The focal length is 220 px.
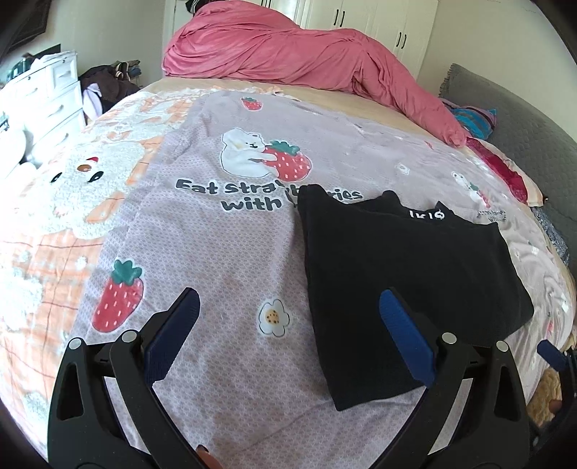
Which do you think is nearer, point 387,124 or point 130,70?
point 387,124

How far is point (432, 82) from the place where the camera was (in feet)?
5.968

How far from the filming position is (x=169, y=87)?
67.3 cm

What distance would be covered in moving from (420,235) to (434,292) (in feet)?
0.305

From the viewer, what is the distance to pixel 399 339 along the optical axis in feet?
0.269

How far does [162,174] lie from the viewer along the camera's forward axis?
10.17 inches

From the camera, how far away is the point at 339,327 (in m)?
0.156

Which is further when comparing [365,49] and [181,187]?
[365,49]

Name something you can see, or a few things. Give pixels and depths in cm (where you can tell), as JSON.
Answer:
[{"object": "black garment", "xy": [408, 274], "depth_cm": 21.6}, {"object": "grey headboard", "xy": [523, 134]}, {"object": "bed sheet", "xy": [231, 253], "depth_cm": 21.1}, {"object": "pink duvet", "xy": [299, 47], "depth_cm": 75.4}]

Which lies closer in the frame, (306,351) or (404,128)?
(306,351)

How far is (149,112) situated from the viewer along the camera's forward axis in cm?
45.3

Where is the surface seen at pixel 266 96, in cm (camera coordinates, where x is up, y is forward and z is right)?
(38.2, 55.1, -6.3)

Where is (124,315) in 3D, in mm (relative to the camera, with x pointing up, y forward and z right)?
(-74, 143, -142)

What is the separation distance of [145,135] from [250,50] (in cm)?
72.5

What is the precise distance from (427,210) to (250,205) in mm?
283

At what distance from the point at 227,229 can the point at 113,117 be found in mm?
560

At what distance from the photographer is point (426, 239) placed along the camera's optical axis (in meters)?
0.268

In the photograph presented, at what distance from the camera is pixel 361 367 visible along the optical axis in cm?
13.7
